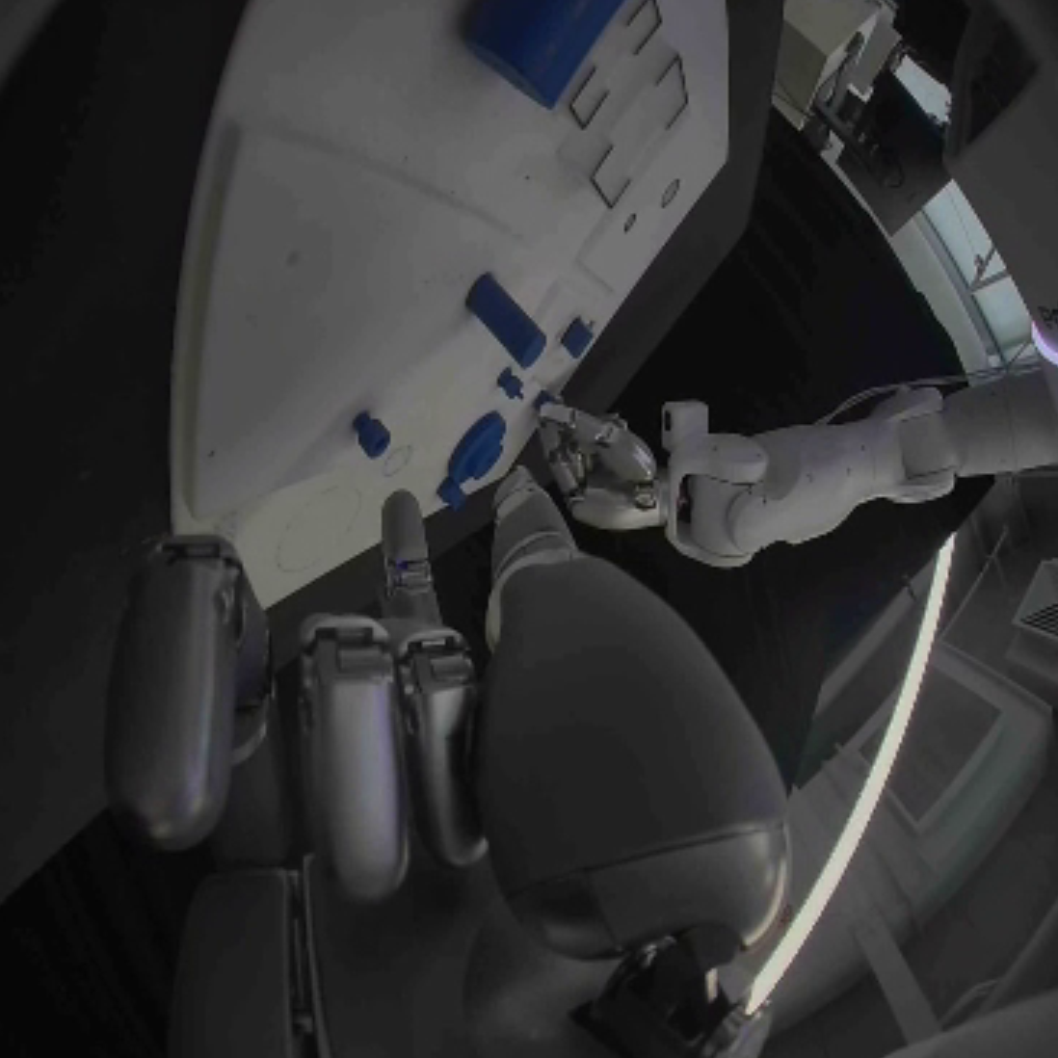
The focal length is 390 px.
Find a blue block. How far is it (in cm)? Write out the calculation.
Position in the image: (489, 299)
Edges: (474, 285), (538, 356)
Size in the image = sqrt((538 - 474)^2 + (356 - 285)^2) = 96 px
Physical size: about 3.9 cm
Distance = focal length * physical size / size in the image = 390 * 3.9 / 96 = 15.8 cm
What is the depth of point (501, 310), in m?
0.153
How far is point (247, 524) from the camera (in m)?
0.162
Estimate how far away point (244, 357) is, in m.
0.092
